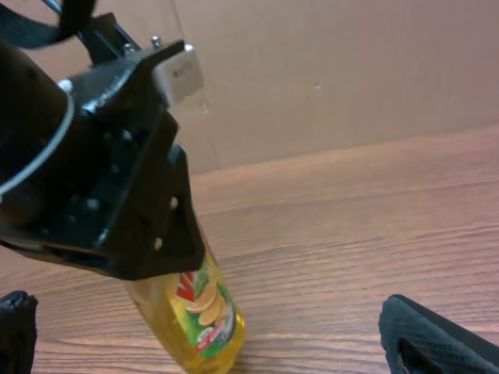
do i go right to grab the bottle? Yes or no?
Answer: No.
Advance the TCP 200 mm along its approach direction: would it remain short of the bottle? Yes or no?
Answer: No.
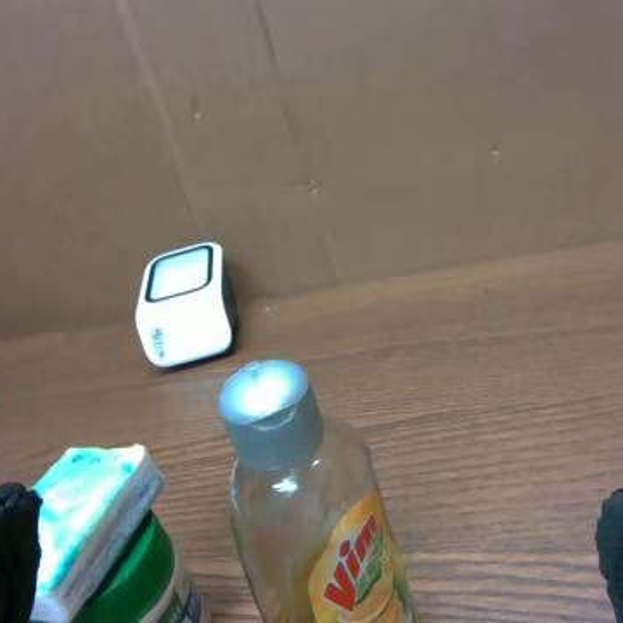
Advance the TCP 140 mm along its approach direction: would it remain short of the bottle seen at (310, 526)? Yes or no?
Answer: No.
